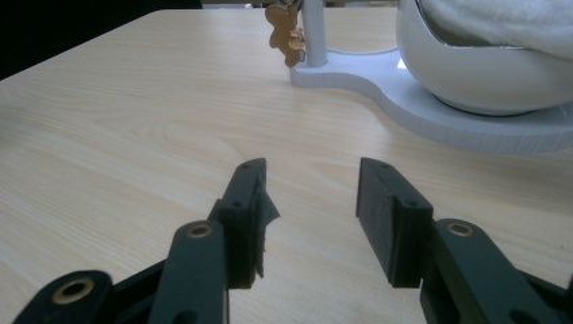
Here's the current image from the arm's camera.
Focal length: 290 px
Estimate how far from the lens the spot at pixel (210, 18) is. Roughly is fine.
Roughly 53 cm from the viewpoint.
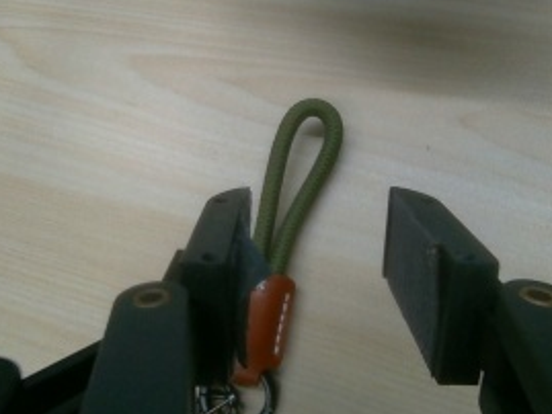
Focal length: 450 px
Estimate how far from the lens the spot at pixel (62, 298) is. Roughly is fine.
Roughly 19 cm from the viewpoint.
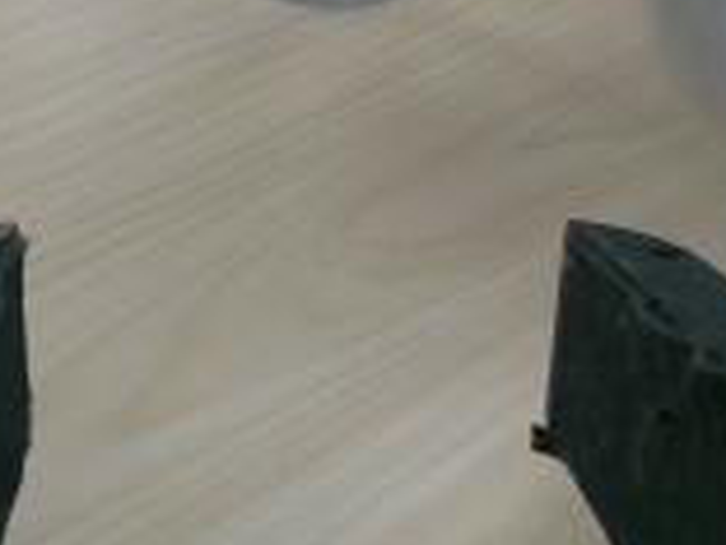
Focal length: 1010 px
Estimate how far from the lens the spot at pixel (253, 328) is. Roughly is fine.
Roughly 24 cm from the viewpoint.
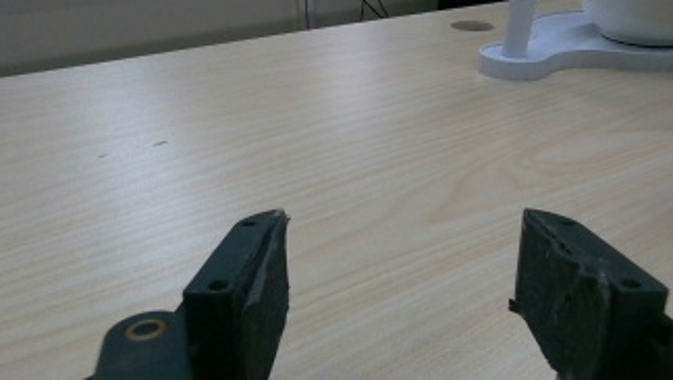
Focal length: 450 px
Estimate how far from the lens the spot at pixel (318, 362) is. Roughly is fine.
Roughly 15 cm from the viewpoint.
